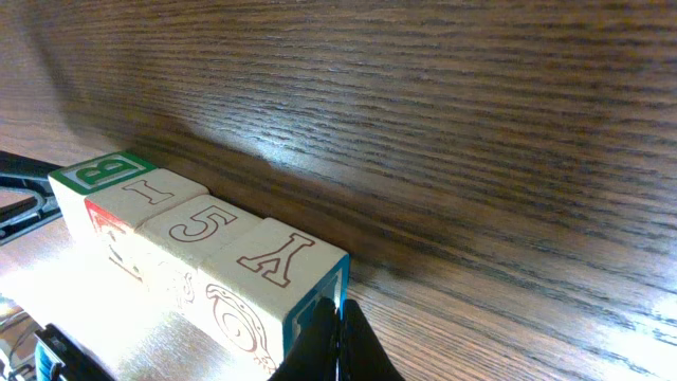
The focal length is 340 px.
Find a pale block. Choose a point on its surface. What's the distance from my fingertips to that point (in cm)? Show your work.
Where the fingertips would meet: at (334, 315), depth ≈ 9.5 cm
Pale block: at (186, 233), depth ≈ 10.6 cm
Ahead = object depth - fingertip depth = 10.6 - 9.5 = 1.1 cm
Right of the fingertips ≈ -4.6 cm
Down from the fingertips ≈ -2.1 cm
Straight-line distance = √(ahead² + right² + down²) = √(1.1² + (-4.6)² + (-2.1)²) = 5.2 cm
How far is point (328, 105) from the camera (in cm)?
8.6
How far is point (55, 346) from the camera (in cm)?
46.2
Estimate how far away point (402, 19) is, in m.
0.069
